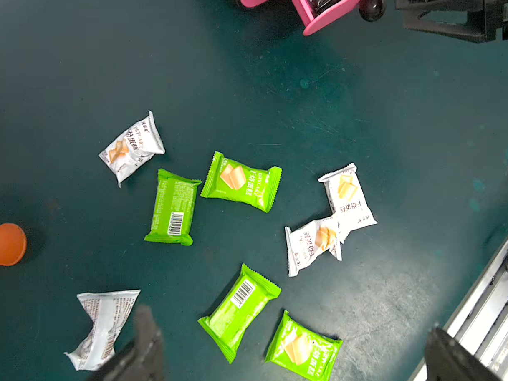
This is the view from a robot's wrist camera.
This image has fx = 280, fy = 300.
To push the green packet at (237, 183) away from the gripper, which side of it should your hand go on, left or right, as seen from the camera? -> right
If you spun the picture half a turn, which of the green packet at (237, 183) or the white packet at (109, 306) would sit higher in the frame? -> the white packet
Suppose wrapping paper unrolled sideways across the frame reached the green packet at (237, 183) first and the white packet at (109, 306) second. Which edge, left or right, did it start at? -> right
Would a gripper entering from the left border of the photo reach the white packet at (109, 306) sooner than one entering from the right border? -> yes
